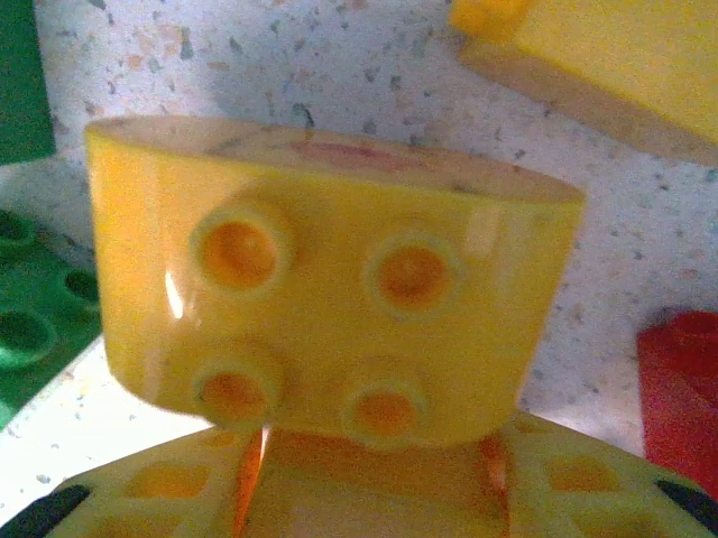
lens-to-red brick distance (millimetres) = 77
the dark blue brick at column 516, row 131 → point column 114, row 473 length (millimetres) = dark blue brick not visible
the green brick at column 34, row 314 z distance from camera (millimetres) = 67
